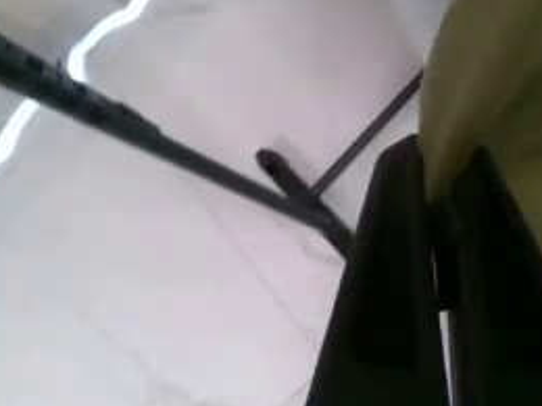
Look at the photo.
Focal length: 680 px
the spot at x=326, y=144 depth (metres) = 1.15
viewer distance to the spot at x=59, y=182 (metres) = 1.42
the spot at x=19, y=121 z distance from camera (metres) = 1.51
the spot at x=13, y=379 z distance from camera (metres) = 1.34
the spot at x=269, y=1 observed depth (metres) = 1.29
